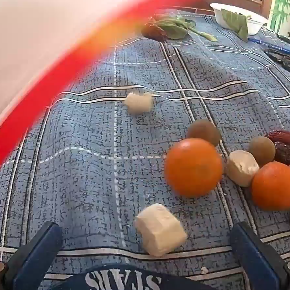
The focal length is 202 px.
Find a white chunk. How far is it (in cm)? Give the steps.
Pixel: (160, 233)
Endpoints: (141, 238), (178, 219)
Span in pixels = sqrt((178 - 141)**2 + (238 - 219)**2) = 42 px
Physical span ~ 2.0 cm
Distance from the camera = focal length * physical span / span in pixels = 202 * 2.0 / 42 = 9.6 cm
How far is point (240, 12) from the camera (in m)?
0.378
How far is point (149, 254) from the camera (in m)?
0.096
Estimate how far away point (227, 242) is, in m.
0.106
